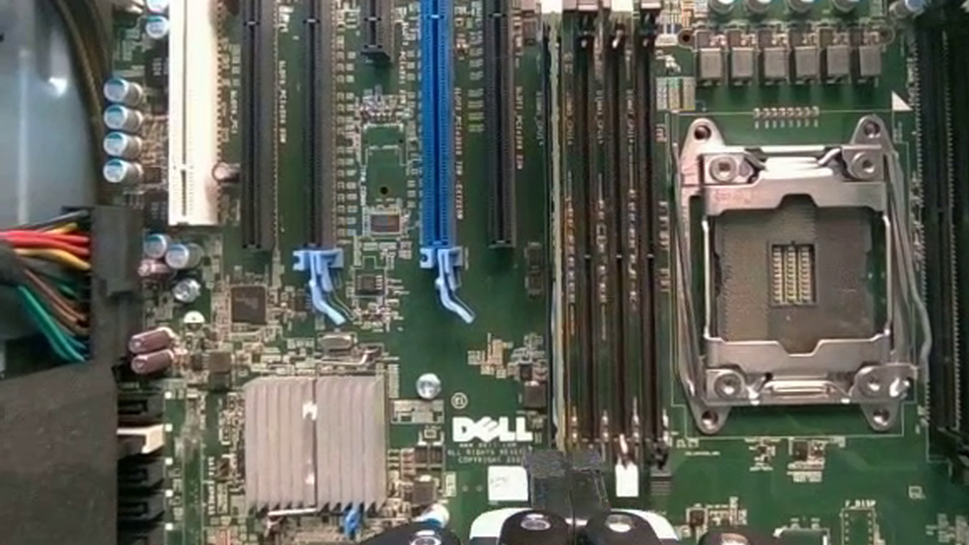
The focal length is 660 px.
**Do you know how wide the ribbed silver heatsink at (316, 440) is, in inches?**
1.8 inches

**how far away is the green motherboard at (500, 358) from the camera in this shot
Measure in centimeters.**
22.1 centimeters

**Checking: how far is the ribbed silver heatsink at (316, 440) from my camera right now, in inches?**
8.4 inches

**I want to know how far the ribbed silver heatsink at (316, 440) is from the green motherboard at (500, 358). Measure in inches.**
2.6 inches

